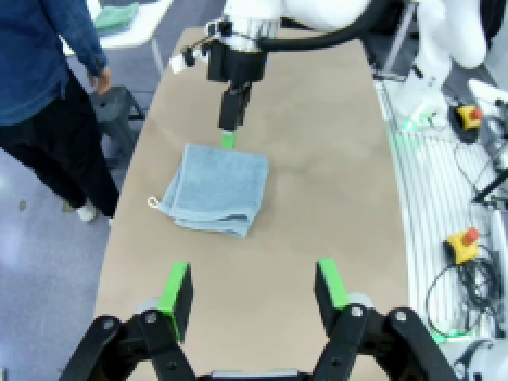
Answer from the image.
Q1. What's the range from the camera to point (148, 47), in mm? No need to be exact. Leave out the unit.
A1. 2201

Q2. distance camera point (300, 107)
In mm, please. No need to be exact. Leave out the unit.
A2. 684

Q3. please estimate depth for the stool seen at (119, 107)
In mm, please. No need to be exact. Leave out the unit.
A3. 1319

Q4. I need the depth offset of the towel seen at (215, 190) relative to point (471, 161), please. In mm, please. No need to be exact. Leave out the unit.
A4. -218

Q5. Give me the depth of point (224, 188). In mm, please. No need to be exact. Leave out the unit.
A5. 579

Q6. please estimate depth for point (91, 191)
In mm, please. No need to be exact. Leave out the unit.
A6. 1046

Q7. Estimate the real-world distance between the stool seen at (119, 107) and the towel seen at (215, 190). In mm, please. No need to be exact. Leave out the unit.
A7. 1057

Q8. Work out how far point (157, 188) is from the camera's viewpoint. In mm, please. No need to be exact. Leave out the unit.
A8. 585

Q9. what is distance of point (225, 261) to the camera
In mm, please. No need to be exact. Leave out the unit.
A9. 517

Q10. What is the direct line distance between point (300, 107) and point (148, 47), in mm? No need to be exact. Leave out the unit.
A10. 2148

